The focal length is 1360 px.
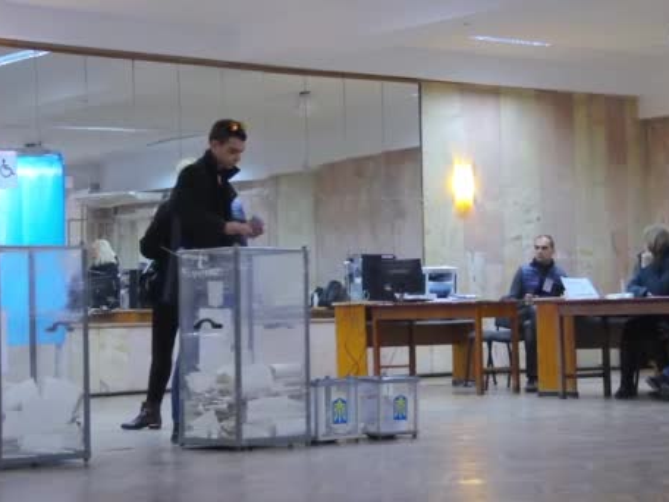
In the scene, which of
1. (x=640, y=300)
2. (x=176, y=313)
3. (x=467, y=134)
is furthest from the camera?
(x=467, y=134)

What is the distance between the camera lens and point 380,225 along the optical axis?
14.3m

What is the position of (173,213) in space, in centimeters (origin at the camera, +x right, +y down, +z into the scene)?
(-87, -20, 738)

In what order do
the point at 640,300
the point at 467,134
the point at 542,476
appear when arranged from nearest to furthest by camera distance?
the point at 542,476, the point at 640,300, the point at 467,134

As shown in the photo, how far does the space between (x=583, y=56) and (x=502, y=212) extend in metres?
2.00

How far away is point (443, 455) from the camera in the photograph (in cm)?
653

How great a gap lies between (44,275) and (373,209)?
26.5 ft

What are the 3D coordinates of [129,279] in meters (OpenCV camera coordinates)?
(-1.90, 0.27, 12.65)

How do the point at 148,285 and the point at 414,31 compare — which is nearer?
the point at 148,285

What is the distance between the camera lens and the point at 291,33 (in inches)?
494

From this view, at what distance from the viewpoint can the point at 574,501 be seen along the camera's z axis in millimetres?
4908

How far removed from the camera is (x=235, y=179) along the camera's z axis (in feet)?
44.4

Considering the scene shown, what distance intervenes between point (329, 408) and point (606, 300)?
12.6 feet

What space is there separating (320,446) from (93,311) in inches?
229

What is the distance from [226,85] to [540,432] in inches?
260

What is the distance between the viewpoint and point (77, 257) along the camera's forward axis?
650 cm

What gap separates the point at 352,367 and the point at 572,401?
2.17m

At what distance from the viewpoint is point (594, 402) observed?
10241 millimetres

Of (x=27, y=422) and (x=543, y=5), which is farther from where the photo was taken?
(x=543, y=5)

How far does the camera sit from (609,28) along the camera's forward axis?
13.7m

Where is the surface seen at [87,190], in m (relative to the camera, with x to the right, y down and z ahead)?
(-2.24, -0.55, 12.40)

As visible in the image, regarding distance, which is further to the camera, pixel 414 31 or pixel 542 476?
pixel 414 31

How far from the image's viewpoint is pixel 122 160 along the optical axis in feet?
41.2
